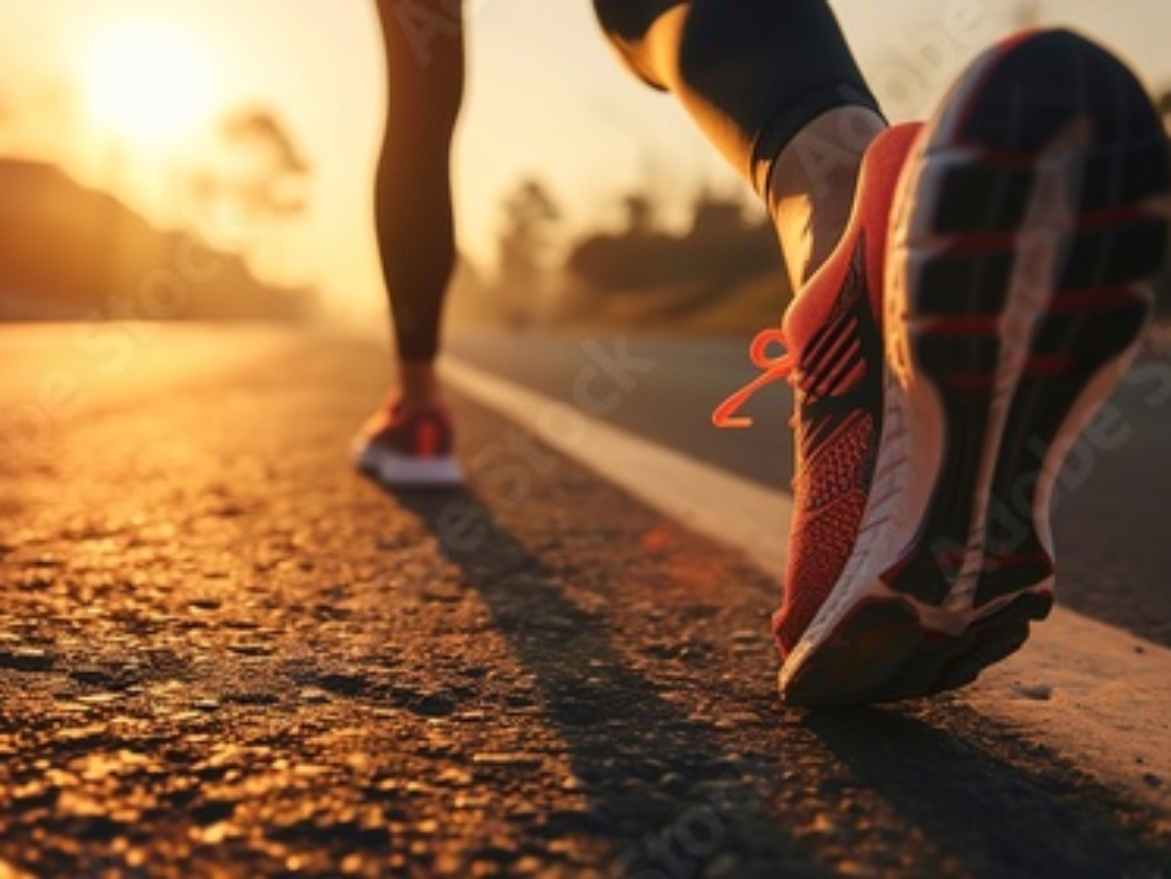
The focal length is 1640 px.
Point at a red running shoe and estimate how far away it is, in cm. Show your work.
Pixel: (962, 365)
Edges: (849, 698), (1075, 39)
Span in the image = √((1075 - 849)² + (698 - 39)²) = 697 px
Real span ≈ 26.0 cm
Distance = focal length × real span / span in the image = 1640 × 26.0 / 697 = 61.2 cm
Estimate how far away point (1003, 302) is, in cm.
58.6
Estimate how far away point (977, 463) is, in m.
0.614
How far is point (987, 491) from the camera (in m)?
0.617
